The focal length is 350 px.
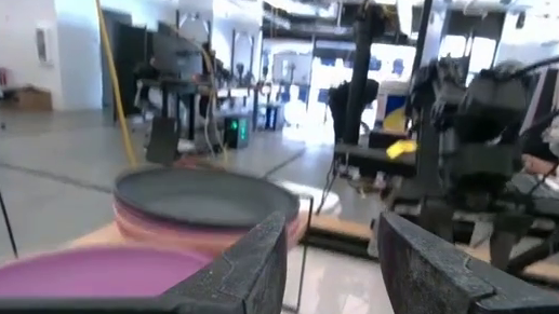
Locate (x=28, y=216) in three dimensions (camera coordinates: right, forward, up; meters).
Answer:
(-1.669, 2.410, -0.399)

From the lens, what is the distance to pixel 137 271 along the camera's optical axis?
298 mm

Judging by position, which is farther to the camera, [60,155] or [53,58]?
[53,58]

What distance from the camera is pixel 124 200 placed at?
1.050 feet

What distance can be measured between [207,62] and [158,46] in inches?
21.20

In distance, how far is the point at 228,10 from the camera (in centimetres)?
514.3

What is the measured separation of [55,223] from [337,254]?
2303 millimetres

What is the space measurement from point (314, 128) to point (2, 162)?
142.15 inches

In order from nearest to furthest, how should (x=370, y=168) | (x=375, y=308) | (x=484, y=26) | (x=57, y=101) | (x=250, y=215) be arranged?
(x=250, y=215) → (x=375, y=308) → (x=370, y=168) → (x=484, y=26) → (x=57, y=101)

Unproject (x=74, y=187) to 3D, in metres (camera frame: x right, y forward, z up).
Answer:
(-1.685, 2.966, -0.252)

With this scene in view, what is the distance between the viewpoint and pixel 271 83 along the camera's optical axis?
5.140 m

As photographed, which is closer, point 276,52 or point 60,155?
point 60,155

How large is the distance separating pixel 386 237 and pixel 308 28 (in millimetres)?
5344

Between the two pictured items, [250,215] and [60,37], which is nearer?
[250,215]

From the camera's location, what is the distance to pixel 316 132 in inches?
205.46

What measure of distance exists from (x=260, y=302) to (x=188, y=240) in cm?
25.0

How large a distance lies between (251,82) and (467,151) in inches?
194.34

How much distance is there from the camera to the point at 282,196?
42.3 centimetres

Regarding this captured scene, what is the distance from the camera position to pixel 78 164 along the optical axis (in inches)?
138.08

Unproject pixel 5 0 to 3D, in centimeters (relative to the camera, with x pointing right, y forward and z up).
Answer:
(-380.8, 521.3, 218.3)

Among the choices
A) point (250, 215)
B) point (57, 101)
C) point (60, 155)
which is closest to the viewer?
point (250, 215)

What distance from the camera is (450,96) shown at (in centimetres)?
46.7

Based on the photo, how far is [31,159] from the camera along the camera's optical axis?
11.572 feet
